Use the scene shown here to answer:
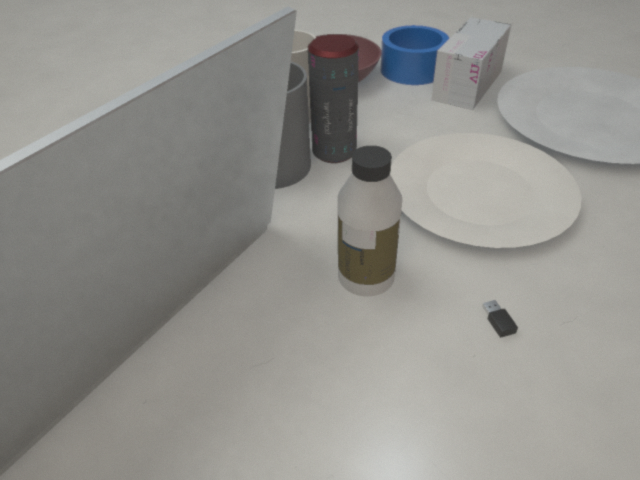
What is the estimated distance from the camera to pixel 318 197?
57.3cm

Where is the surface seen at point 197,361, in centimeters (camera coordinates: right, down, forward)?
(-9.8, 9.7, 42.4)

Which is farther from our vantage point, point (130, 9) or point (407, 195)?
point (130, 9)

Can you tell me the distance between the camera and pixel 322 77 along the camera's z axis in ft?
1.78

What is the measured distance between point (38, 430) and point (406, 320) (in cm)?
28.9

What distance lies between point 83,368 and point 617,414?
0.38 m

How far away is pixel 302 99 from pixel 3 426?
0.38 m

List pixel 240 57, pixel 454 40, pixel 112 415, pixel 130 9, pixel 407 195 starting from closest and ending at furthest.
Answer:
pixel 240 57 → pixel 112 415 → pixel 407 195 → pixel 454 40 → pixel 130 9

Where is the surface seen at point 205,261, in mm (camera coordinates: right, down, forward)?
(-98, 18, 453)

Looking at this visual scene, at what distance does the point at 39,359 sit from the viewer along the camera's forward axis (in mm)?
328

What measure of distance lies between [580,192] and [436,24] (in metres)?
0.48

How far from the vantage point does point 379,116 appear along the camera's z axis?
2.272ft

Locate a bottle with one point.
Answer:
(368, 223)

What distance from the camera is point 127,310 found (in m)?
0.39

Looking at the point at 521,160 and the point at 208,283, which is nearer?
the point at 208,283

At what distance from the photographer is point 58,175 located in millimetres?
261

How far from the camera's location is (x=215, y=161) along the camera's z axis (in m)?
0.38

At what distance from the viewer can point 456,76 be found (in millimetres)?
679
